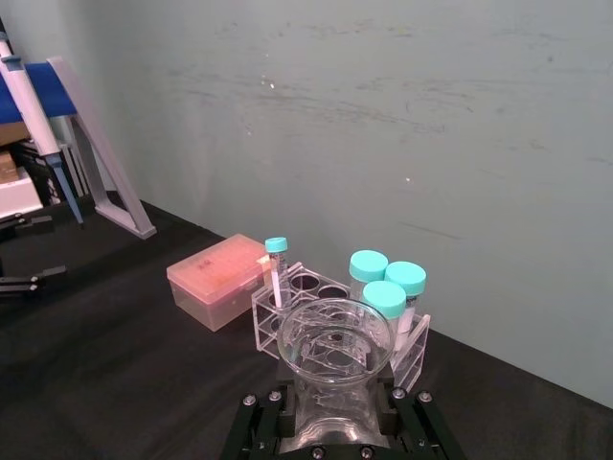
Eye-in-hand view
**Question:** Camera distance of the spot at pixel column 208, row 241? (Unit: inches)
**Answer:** around 23.9 in

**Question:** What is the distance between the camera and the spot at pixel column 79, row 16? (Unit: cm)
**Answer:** around 116.2 cm

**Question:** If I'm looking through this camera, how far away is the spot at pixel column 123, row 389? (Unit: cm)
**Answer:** around 36.7 cm

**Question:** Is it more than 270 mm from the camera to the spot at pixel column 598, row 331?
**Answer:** yes

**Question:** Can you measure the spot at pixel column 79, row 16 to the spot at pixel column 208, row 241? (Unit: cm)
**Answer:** around 103.8 cm

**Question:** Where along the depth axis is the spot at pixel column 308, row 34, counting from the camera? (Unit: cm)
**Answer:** around 68.6 cm

